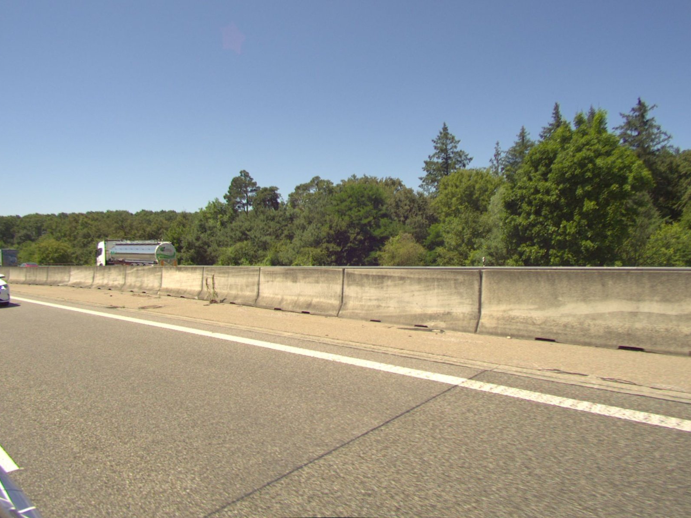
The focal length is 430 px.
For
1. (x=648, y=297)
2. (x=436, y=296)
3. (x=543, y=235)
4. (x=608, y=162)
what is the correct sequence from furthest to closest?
(x=543, y=235) > (x=608, y=162) > (x=436, y=296) > (x=648, y=297)

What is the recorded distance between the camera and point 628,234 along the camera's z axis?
2643cm

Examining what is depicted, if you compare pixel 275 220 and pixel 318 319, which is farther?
pixel 275 220

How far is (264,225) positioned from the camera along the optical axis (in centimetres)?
6118

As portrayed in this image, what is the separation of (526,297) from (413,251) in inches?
1188

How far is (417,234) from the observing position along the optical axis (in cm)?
5512

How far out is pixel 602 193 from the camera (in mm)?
26489

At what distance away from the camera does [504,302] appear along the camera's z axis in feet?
25.5

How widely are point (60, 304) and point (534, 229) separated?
1043 inches

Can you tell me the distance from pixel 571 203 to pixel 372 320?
23.2 m

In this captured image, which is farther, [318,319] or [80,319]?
[80,319]

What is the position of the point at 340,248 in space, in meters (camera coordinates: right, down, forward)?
(-0.60, -1.09, 47.99)

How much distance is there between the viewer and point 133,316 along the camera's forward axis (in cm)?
1187

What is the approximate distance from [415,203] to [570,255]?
34.8 m

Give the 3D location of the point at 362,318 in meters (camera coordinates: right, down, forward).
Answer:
(0.38, 1.31, 9.77)

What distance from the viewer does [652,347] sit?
247 inches

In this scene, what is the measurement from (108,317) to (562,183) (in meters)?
25.9

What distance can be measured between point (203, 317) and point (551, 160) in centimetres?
2586

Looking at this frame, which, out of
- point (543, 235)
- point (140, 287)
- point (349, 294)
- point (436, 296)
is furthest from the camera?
point (543, 235)

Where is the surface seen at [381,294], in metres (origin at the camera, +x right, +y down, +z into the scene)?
(0.80, 0.77, 9.63)

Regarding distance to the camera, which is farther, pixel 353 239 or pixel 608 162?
pixel 353 239

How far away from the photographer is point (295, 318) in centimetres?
1065

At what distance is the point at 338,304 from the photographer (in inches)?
414
